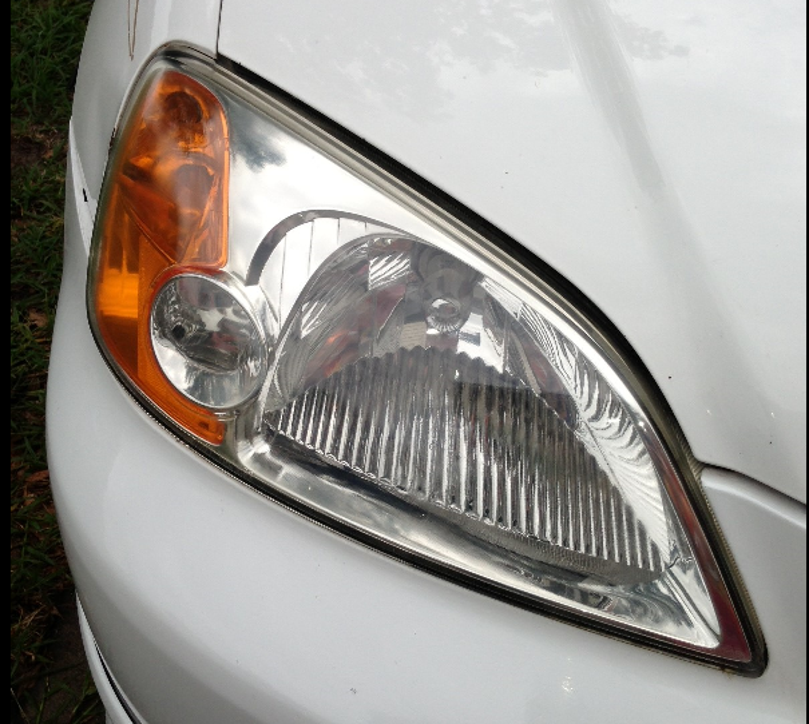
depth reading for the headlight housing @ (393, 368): 728 mm
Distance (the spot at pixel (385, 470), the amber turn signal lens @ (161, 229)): 180 mm
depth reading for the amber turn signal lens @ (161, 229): 737 mm
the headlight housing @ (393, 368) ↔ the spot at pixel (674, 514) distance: 167 mm
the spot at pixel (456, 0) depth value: 741 mm
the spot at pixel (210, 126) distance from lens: 727 mm
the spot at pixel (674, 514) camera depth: 694 mm
